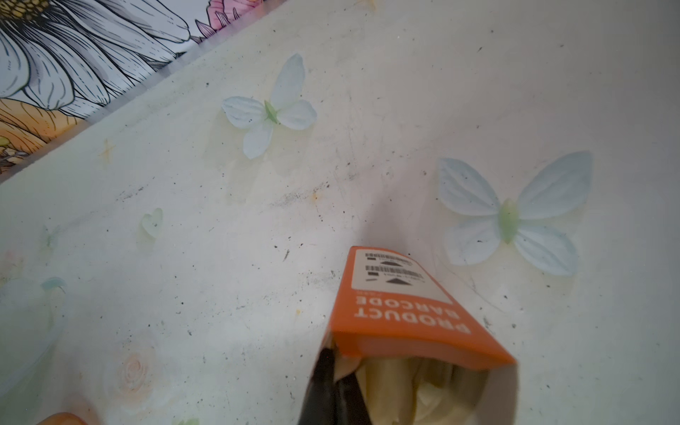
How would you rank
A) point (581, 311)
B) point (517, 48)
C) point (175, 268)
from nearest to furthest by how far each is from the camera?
point (581, 311) → point (517, 48) → point (175, 268)

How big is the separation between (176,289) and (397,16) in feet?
1.144

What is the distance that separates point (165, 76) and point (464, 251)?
412mm

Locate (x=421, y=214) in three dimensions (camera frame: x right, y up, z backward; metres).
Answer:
(0.074, 0.008, -0.201)

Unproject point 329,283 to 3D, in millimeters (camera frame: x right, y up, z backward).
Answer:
(-4, -50, -216)

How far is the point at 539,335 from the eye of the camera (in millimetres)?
169

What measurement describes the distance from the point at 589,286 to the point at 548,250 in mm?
31

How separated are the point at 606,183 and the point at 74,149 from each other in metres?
0.606

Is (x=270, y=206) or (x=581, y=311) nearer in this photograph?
(x=581, y=311)

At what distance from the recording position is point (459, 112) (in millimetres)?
202

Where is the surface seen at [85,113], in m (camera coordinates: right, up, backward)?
(-0.387, 0.164, -0.371)

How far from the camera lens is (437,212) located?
197mm

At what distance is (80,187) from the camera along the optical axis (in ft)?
1.097

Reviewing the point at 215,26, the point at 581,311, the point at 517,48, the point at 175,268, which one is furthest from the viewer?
the point at 215,26

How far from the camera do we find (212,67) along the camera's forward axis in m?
0.290

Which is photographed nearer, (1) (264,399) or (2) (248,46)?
(1) (264,399)

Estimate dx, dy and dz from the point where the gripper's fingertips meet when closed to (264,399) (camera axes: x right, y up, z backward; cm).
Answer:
(-6.3, -10.1, -12.6)

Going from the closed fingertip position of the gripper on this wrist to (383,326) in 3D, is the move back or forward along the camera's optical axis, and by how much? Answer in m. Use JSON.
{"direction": "back", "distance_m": 0.020}

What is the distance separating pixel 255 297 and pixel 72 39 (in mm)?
362

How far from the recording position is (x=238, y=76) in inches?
10.88

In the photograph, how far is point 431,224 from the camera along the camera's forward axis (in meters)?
0.198

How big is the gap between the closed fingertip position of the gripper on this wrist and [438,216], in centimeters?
14.7

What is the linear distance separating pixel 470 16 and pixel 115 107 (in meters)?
0.465

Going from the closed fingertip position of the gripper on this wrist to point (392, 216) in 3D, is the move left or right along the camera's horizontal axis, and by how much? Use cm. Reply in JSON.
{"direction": "right", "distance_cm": 5.3}

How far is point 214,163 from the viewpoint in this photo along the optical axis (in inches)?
10.66

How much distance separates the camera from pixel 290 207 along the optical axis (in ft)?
0.775

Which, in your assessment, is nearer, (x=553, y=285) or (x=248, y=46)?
(x=553, y=285)
